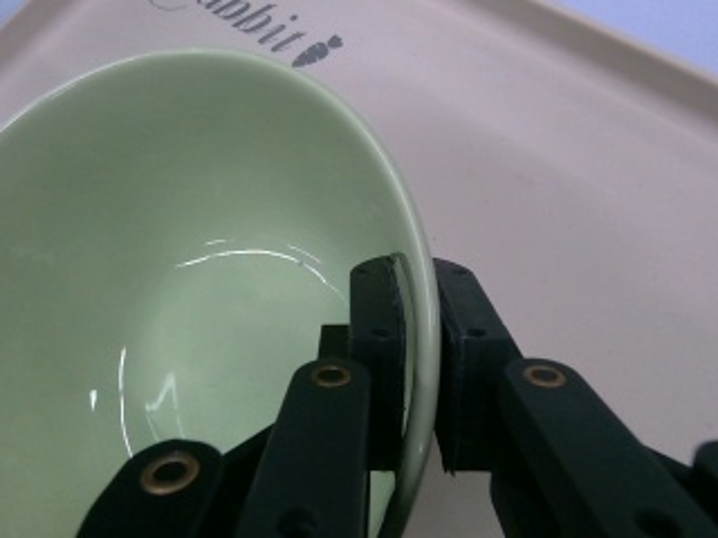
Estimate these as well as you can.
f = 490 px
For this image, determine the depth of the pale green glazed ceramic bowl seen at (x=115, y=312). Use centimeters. around 15.8 cm
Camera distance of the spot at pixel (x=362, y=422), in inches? around 2.4 in
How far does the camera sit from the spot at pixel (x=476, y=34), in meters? around 0.163 m
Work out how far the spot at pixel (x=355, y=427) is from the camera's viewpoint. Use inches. around 2.4 in
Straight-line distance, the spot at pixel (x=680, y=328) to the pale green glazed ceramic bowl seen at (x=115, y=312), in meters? around 0.164 m
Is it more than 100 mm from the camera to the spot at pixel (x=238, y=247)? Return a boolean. true
